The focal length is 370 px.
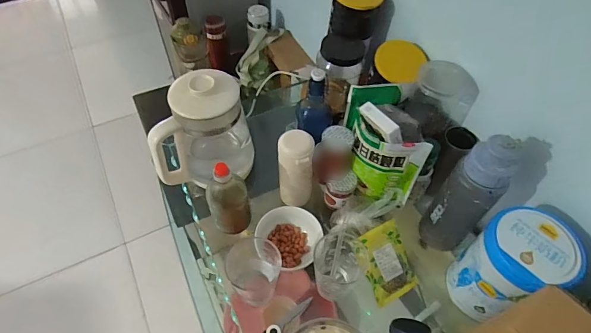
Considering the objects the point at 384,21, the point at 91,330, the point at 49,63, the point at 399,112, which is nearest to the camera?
the point at 399,112

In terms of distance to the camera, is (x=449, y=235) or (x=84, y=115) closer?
(x=449, y=235)

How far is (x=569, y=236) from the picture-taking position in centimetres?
54.4

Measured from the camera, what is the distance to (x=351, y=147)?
0.689 metres

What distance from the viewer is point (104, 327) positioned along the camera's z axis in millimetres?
1140

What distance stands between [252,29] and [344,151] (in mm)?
748

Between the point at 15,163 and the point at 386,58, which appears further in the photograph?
the point at 15,163

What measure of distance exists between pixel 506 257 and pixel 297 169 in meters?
0.347

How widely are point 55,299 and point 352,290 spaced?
94.1 centimetres

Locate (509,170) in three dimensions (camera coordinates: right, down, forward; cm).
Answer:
(30.4, 0.6, 52.8)

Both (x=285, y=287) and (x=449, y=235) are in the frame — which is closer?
(x=449, y=235)

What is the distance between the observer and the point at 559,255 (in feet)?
1.723

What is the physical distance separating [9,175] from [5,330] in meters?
0.610

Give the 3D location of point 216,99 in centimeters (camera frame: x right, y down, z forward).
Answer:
(-13.4, -11.5, 63.1)

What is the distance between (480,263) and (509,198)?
13.5 cm

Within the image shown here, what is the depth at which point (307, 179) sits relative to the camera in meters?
0.703

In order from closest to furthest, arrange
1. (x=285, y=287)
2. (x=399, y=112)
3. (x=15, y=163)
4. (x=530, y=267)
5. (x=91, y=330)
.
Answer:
1. (x=530, y=267)
2. (x=399, y=112)
3. (x=285, y=287)
4. (x=91, y=330)
5. (x=15, y=163)

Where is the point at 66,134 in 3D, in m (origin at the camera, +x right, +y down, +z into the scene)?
(-1.010, -0.140, 1.634)

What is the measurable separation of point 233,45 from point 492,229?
1052mm

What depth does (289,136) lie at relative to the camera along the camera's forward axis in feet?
2.109

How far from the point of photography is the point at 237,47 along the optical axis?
4.317 feet

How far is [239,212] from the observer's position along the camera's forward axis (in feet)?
2.190

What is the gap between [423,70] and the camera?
0.666 meters
